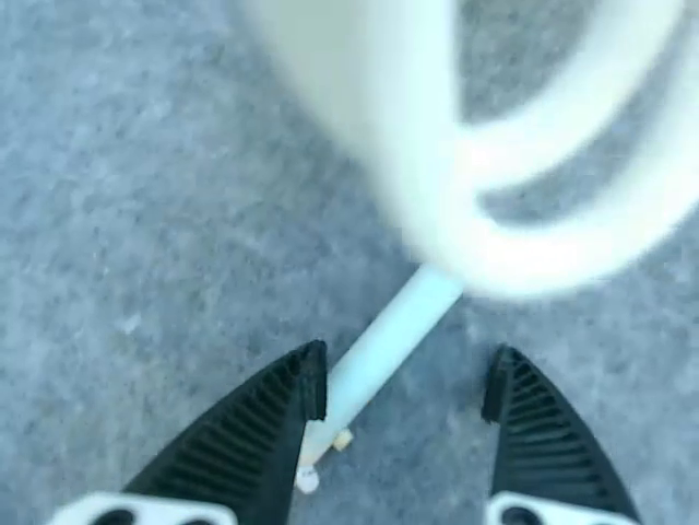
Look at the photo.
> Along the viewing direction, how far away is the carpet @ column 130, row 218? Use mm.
154
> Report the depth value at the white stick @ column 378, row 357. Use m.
0.120
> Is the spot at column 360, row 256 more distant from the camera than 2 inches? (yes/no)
yes
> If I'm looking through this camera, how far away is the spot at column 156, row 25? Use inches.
6.4
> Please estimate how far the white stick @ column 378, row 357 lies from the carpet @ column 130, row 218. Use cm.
9.1
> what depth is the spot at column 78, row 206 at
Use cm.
15.9
